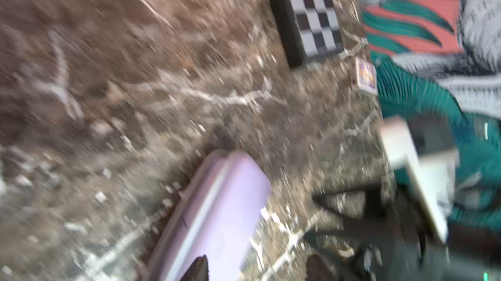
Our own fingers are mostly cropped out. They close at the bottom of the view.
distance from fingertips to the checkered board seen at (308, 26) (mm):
370
